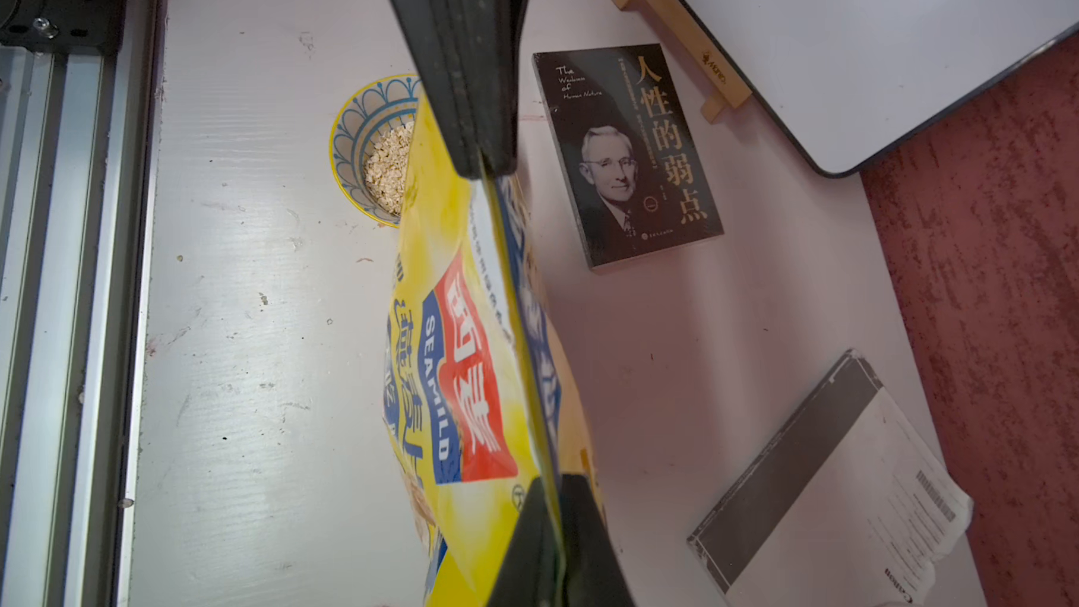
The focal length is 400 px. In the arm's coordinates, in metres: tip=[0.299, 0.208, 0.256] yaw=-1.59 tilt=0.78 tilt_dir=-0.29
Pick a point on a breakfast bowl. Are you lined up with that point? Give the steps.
Breakfast bowl: at (348, 127)
Going straight down, the gripper lands at: (476, 427)
Error right in the image: about -0.112 m
Error up in the image: about 0.199 m
Image right, in the arm's axes = (cos(yaw), sin(yaw)) = (cos(-1.59), sin(-1.59)) = (-0.019, -1.000)
Image up, in the arm's axes = (-sin(yaw), cos(yaw)) = (1.000, -0.019)
Move = error right * image right + error up * image up = -0.112 * (-0.019, -1.000) + 0.199 * (1.000, -0.019) = (0.201, 0.108) m
Goal = tip + move = (0.299, 0.208) + (0.201, 0.108) = (0.500, 0.316) m
Distance to move = sqrt(0.201^2 + 0.108^2) = 0.228 m
Lined up (within 0.02 m)? 0.228 >= 0.02, so no
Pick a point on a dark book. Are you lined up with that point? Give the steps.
Dark book: at (626, 151)
Going straight down, the gripper lands at: (476, 427)
Error right in the image: about 0.128 m
Error up in the image: about 0.240 m
Image right, in the arm's axes = (cos(yaw), sin(yaw)) = (cos(-1.59), sin(-1.59)) = (-0.019, -1.000)
Image up, in the arm's axes = (-sin(yaw), cos(yaw)) = (1.000, -0.019)
Move = error right * image right + error up * image up = 0.128 * (-0.019, -1.000) + 0.240 * (1.000, -0.019) = (0.238, -0.133) m
Goal = tip + move = (0.299, 0.208) + (0.238, -0.133) = (0.537, 0.075) m
Distance to move = sqrt(0.238^2 + (-0.133)^2) = 0.273 m
Lined up (within 0.02 m)? 0.273 >= 0.02, so no
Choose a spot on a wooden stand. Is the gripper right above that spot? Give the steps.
Wooden stand: at (682, 27)
Going straight down, the gripper lands at: (476, 427)
Error right in the image: about 0.173 m
Error up in the image: about 0.353 m
Image right, in the arm's axes = (cos(yaw), sin(yaw)) = (cos(-1.59), sin(-1.59)) = (-0.019, -1.000)
Image up, in the arm's axes = (-sin(yaw), cos(yaw)) = (1.000, -0.019)
Move = error right * image right + error up * image up = 0.173 * (-0.019, -1.000) + 0.353 * (1.000, -0.019) = (0.350, -0.180) m
Goal = tip + move = (0.299, 0.208) + (0.350, -0.180) = (0.649, 0.028) m
Distance to move = sqrt(0.350^2 + (-0.180)^2) = 0.394 m
Lined up (within 0.02 m)? 0.394 >= 0.02, so no
